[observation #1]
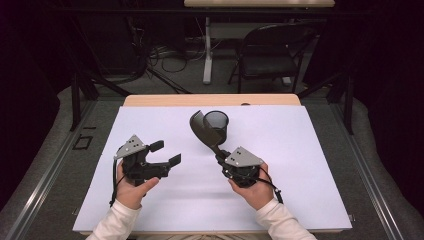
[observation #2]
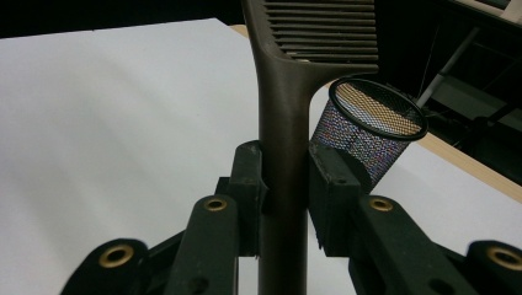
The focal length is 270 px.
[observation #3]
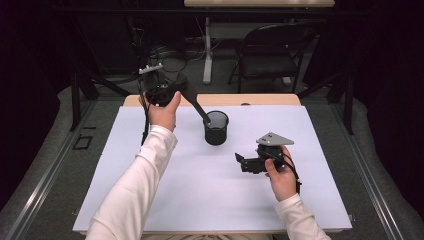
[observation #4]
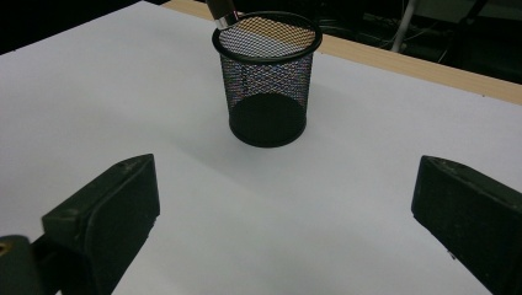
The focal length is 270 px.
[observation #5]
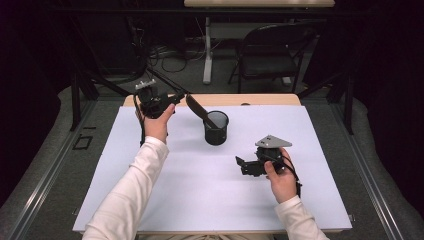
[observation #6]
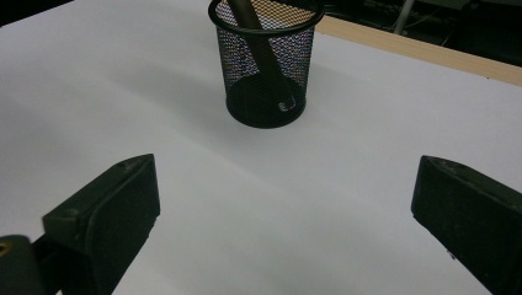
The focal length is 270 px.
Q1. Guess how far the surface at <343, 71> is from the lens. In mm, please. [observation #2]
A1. 83

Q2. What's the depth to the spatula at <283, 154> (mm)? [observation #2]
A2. 79

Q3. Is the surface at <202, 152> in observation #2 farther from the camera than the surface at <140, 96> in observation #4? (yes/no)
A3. No.

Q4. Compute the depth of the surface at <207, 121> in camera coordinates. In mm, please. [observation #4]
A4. 295

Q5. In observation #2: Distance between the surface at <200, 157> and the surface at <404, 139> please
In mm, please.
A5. 188

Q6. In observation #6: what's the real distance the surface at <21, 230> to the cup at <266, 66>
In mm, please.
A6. 219

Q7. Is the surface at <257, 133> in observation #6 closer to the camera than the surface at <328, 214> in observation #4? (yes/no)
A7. No.

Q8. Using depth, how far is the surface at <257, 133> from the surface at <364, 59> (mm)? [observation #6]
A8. 179

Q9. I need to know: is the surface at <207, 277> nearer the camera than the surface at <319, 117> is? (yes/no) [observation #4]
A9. Yes.

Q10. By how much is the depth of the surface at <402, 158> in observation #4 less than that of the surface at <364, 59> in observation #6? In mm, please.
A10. 78

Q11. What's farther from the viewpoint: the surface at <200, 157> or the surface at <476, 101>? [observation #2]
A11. surface at <476, 101>

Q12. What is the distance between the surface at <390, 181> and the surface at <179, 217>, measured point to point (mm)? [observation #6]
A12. 171

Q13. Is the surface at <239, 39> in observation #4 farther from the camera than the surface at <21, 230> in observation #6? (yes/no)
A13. Yes.

